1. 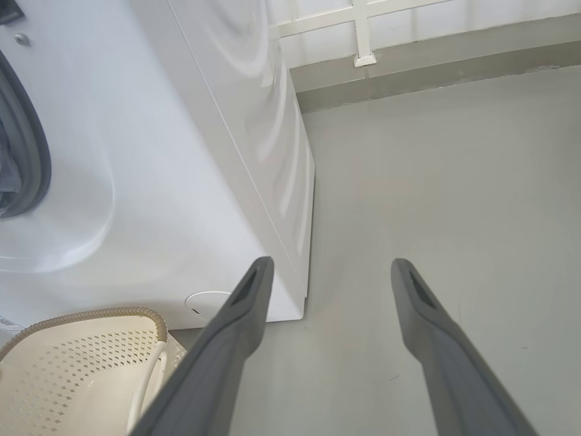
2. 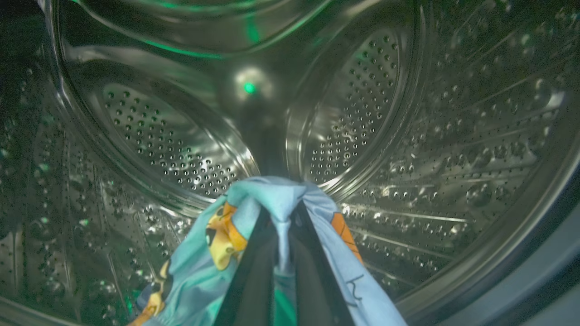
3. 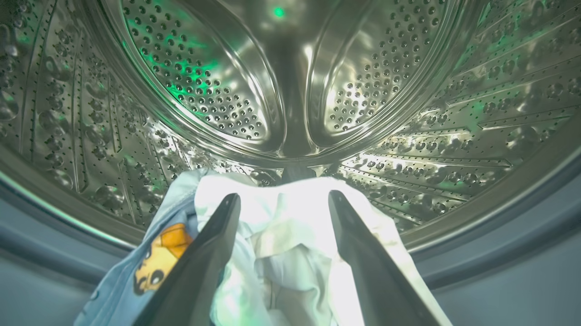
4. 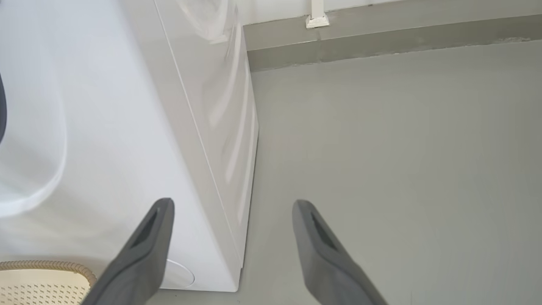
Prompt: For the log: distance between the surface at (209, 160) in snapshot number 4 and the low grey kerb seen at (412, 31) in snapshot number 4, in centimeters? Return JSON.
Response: {"estimate_cm": 61.4}

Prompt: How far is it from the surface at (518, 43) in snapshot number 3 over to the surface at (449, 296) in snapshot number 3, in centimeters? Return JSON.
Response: {"estimate_cm": 25.1}

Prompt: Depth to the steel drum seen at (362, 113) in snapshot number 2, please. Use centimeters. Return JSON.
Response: {"estimate_cm": 32.0}

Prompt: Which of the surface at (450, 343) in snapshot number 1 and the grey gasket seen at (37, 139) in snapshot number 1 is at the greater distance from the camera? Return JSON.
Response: {"estimate": "grey gasket seen at (37, 139) in snapshot number 1"}

